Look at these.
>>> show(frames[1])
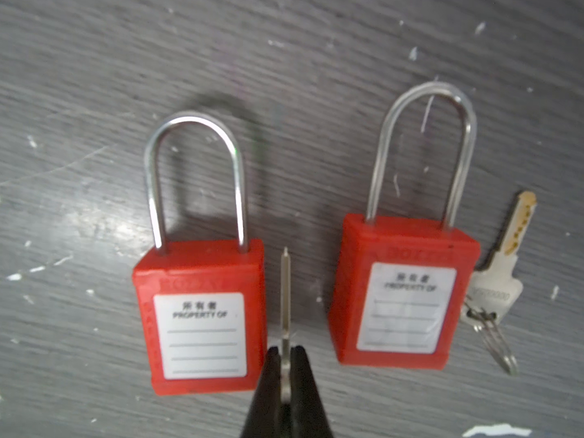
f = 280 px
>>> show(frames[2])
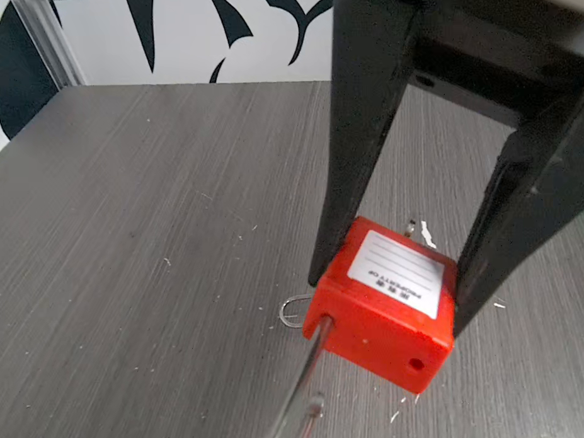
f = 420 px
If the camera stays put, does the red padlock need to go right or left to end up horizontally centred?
left
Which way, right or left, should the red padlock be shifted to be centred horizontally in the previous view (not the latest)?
right
